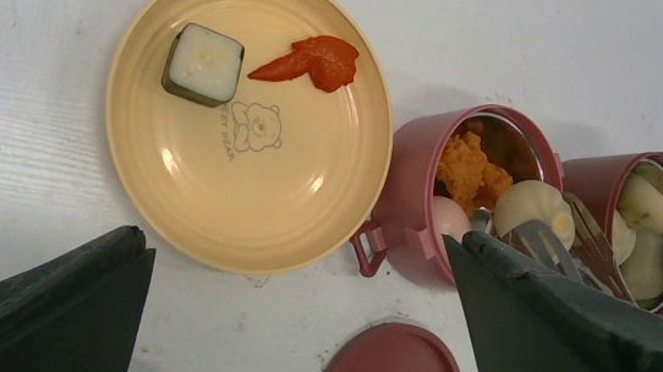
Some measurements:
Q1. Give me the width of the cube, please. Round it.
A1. 4 centimeters

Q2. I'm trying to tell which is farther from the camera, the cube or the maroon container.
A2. the maroon container

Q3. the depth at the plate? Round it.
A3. 34 centimeters

